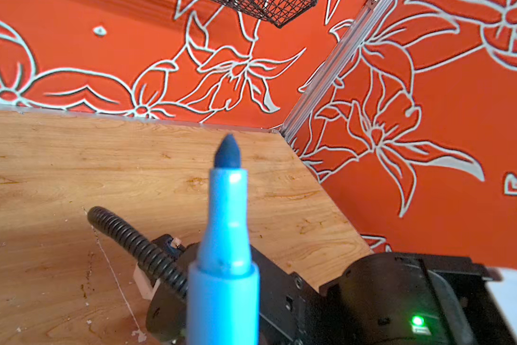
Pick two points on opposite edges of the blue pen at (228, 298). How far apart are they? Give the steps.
Real span ≈ 1.4 cm
Endpoints: (187, 297), (259, 299)
Apparent span = sqrt((259 - 187)^2 + (299 - 297)^2) = 72 px
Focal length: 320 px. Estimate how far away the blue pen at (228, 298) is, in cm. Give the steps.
Distance from the camera = focal length * real span / apparent span = 320 * 1.4 / 72 = 6.2 cm
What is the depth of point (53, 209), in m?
0.409
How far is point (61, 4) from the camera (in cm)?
45.9
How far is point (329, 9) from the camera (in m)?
0.705
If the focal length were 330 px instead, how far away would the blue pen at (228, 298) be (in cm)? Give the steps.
Distance from the camera = focal length * real span / apparent span = 330 * 1.4 / 72 = 6.4 cm
